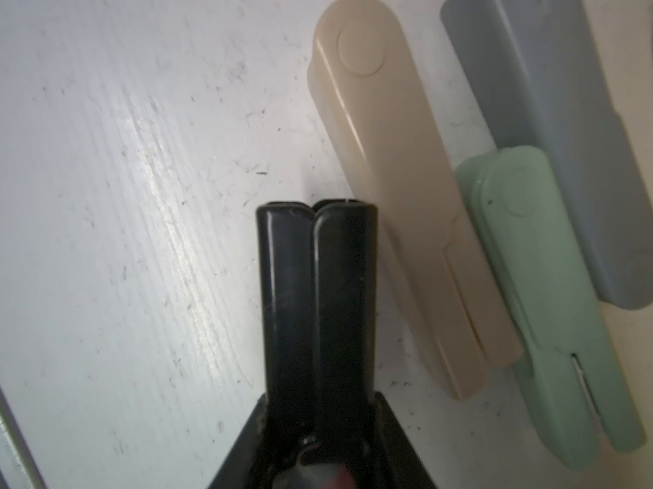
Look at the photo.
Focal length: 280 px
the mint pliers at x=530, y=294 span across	3.3 cm
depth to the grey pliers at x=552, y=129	10.1 cm
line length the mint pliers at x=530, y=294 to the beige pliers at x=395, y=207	6.4 cm
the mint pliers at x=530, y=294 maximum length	13.6 cm
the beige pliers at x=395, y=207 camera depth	9.7 cm
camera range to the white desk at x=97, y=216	10.9 cm
